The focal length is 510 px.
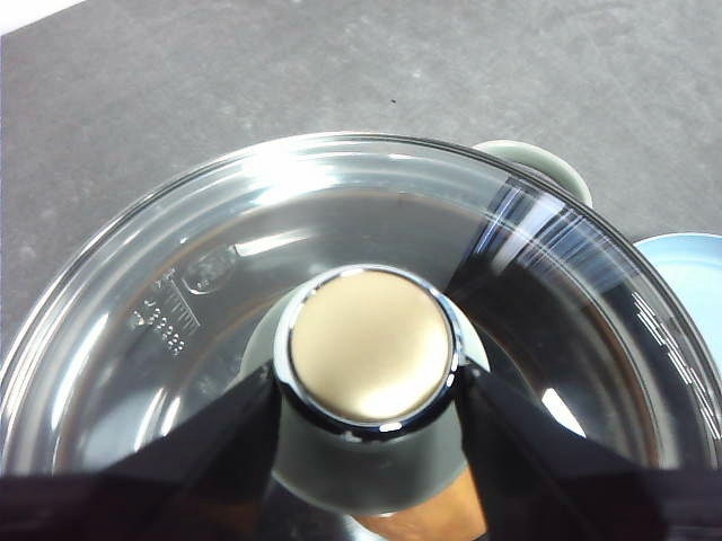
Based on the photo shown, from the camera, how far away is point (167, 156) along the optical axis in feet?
1.293

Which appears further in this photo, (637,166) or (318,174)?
(637,166)

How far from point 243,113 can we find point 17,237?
0.187 metres

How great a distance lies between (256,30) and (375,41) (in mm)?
108

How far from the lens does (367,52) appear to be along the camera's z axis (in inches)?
18.15

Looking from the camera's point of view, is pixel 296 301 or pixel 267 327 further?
pixel 267 327

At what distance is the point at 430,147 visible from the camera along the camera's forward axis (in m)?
0.229

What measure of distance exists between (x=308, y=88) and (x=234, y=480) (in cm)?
39.5

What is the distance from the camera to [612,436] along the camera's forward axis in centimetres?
20.1

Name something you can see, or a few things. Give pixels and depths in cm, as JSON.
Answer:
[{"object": "lid", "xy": [340, 339], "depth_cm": 11.4}]

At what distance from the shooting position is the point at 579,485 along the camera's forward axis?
0.070 m

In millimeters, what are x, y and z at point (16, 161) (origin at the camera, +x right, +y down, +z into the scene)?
(-267, -83, 388)

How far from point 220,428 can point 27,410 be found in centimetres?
12.4

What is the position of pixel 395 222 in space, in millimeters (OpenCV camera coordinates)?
(12, -22, 230)

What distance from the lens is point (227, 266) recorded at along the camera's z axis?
22.2 centimetres

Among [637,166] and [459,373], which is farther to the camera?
[637,166]

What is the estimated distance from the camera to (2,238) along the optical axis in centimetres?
35.7

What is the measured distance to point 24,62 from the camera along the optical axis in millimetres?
440
